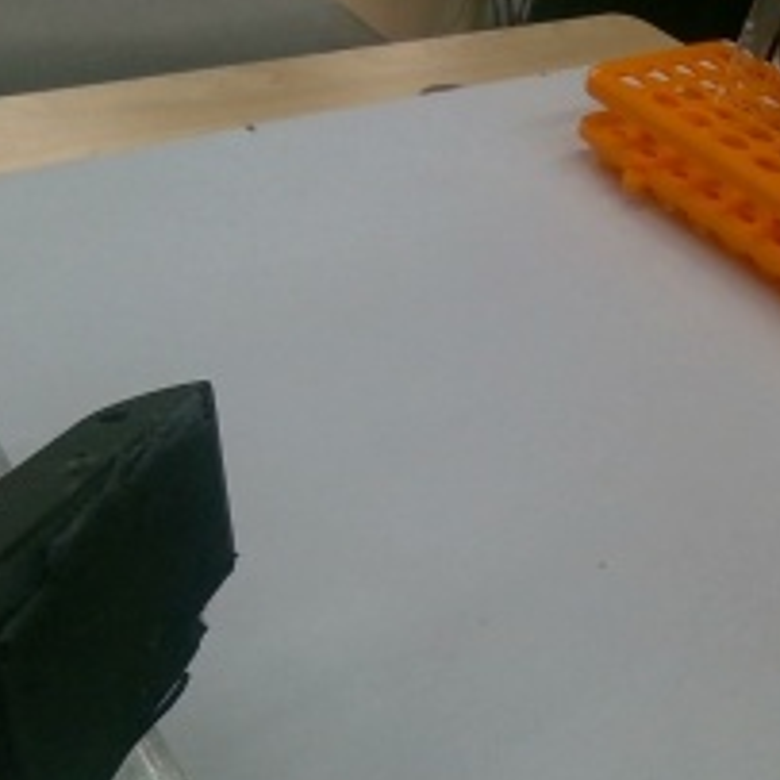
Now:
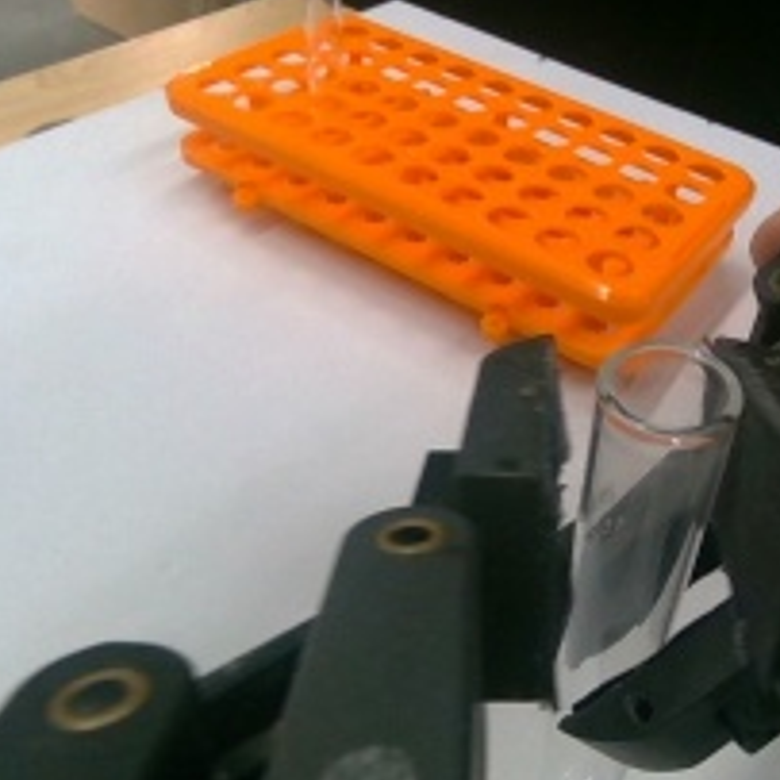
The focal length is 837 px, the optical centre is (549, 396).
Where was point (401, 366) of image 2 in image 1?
[762, 348]
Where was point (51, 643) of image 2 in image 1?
[508, 492]
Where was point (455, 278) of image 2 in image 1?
out of view
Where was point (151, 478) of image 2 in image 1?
[570, 385]
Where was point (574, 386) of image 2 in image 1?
out of view
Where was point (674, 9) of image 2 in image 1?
out of view
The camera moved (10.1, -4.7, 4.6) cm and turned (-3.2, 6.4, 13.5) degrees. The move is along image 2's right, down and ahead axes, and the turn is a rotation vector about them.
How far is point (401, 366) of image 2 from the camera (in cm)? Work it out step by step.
Same point in image 1: (762, 348)
Lens distortion: small
Corrected for the turn = (762, 348) rotated by (3.2, -6.4, -13.5) degrees = (645, 266)
Shift in x = 645 - 401 = 244 px
Pixels from centre = 645 - 549 = 96 px
Depth = (focal length * move right - pixels from centre * move ahead) / shift = (837 * 10.1 - 96 * 4.6) / 244 = (8453.7 - 441.6) / 244 = 8012.1 / 244 = 32.8 cm
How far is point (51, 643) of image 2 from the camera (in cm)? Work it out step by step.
Same point in image 1: (508, 492)
Lens distortion: small
Corrected for the turn = (508, 492) rotated by (3.2, -6.4, -13.5) degrees = (433, 464)
Shift in x = 433 - 51 = 382 px
Pixels from centre = 433 - 549 = -116 px
Depth = (focal length * move right - pixels from centre * move ahead) / shift = (837 * 10.1 - (-116) * 4.6) / 382 = (8453.7 - (-533.6)) / 382 = 8987.3 / 382 = 23.5 cm
